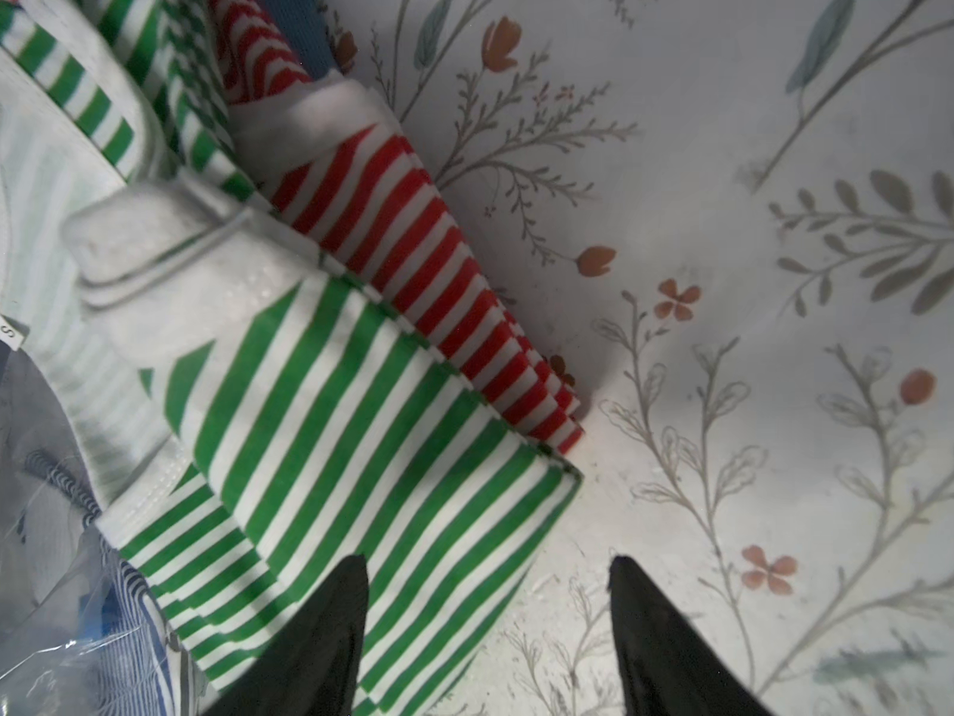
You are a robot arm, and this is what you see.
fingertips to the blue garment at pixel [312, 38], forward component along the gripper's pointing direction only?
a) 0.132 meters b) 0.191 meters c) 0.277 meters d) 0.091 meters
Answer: a
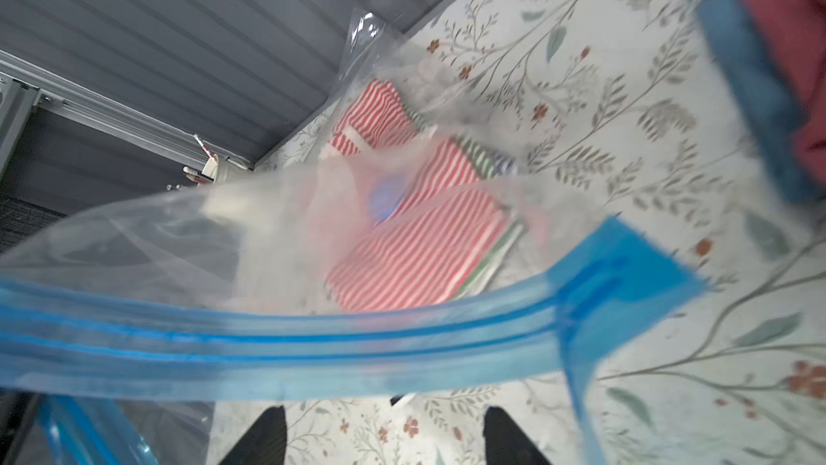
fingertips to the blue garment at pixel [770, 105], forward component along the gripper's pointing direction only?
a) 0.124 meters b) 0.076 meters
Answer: a
